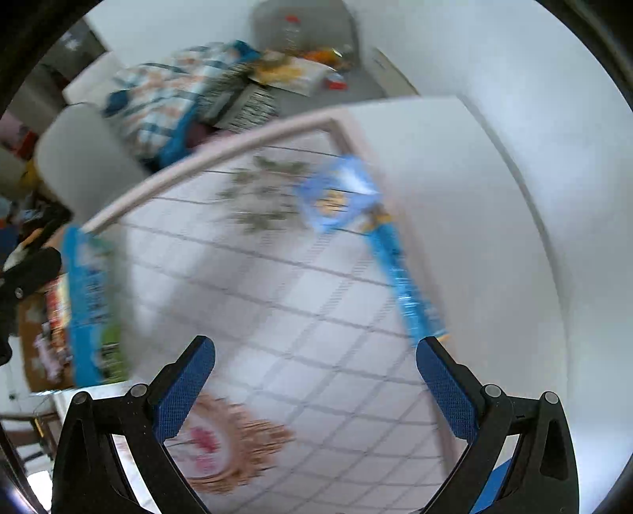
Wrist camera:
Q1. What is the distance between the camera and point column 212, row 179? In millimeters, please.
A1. 330

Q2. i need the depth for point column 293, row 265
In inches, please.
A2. 11.7

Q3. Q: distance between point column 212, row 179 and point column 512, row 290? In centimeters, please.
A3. 48.0

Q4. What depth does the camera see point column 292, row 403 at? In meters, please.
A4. 0.266

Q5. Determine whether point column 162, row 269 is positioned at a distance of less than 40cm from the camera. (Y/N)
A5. Y.

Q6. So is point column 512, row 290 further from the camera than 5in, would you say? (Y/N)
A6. Y.

